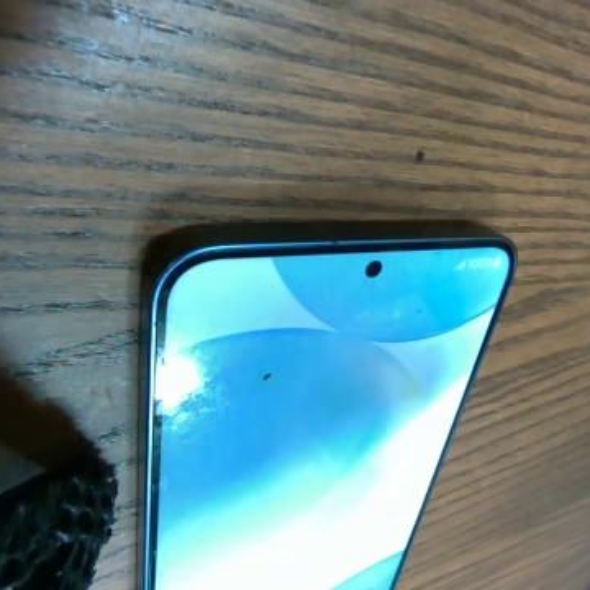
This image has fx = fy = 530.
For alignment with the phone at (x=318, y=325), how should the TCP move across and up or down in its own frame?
Left by 0.3in, then up by 1.0in.

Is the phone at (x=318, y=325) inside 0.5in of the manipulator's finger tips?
No.

